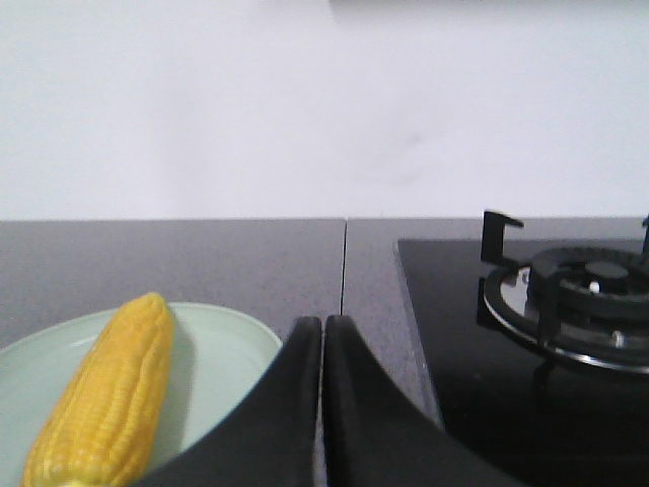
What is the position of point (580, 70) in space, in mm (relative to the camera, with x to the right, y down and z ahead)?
(308, -185, 597)

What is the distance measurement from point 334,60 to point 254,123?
0.12m

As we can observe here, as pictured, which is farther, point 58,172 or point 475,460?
point 58,172

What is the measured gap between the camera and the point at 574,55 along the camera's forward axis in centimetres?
59.1

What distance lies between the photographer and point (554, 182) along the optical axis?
632mm

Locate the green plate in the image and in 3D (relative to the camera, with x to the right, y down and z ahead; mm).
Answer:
(229, 350), at (-63, 85, 342)

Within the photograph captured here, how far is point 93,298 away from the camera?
443 mm

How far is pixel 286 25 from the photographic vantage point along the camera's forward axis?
593 mm

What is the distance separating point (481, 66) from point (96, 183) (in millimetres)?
509

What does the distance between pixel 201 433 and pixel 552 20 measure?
571mm

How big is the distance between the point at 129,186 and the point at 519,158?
1.651ft

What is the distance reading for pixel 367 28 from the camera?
59.1 cm

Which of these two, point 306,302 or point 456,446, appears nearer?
point 456,446

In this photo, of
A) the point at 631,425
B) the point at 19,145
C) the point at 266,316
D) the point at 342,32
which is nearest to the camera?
the point at 631,425

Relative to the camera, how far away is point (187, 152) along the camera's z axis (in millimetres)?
645

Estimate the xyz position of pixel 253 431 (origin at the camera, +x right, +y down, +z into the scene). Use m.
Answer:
(-0.010, 0.029, 0.070)

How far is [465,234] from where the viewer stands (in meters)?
0.58

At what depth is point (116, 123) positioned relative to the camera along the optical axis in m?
0.64
